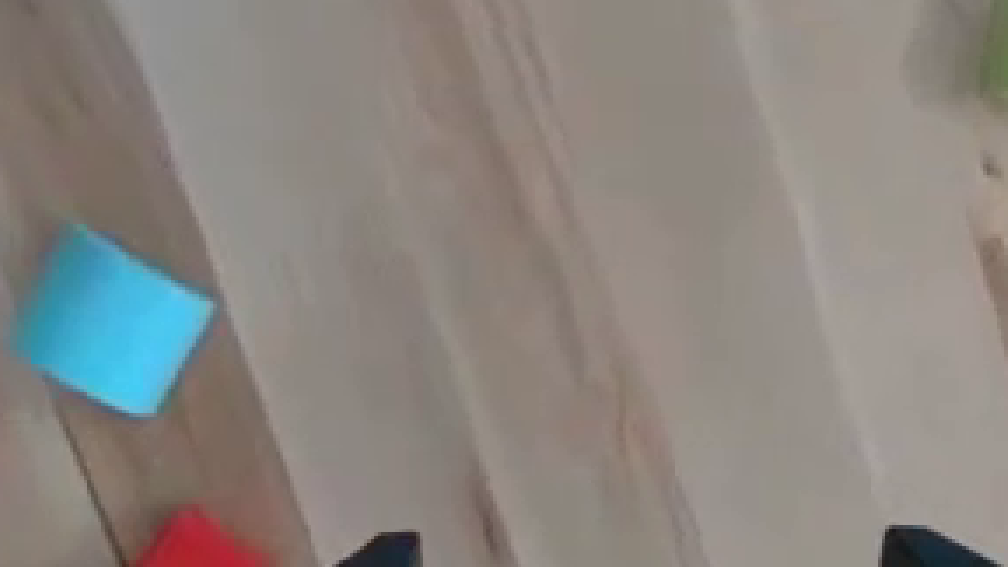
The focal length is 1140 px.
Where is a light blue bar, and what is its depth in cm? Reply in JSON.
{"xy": [110, 323], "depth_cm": 24.3}
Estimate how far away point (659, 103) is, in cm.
27.3
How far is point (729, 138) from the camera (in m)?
0.276
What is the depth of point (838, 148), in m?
0.280
